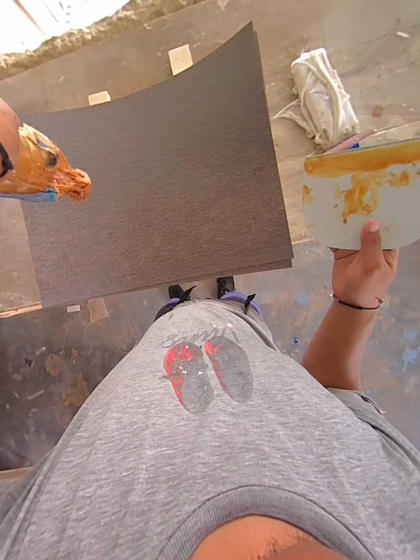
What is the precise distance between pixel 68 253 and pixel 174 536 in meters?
0.504

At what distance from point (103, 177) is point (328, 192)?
1.488ft

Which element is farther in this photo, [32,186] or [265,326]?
[265,326]

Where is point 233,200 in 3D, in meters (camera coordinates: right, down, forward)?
(0.047, -0.159, 0.442)

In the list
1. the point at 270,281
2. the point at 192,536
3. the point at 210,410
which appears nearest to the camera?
the point at 192,536

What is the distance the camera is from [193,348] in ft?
0.984

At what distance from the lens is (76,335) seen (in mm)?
1529

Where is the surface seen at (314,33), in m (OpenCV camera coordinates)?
(0.238, -0.559, 0.497)

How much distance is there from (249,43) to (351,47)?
30.4 cm

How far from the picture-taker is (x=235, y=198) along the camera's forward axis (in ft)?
1.443

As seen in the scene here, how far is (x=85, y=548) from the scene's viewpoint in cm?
12.9

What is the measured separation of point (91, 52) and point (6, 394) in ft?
7.184

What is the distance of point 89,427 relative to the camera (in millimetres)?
195

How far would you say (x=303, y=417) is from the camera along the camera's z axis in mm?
207

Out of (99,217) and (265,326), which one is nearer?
(99,217)

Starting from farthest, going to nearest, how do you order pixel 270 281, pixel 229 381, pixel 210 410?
pixel 270 281
pixel 229 381
pixel 210 410

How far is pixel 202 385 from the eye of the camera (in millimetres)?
230

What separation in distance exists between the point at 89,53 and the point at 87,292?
2.002ft

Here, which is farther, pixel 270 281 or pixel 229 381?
pixel 270 281

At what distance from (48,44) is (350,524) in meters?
1.383

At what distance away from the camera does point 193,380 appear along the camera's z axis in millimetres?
236

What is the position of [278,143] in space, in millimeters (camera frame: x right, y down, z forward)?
(169, -337, 541)

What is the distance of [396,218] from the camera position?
0.846 feet
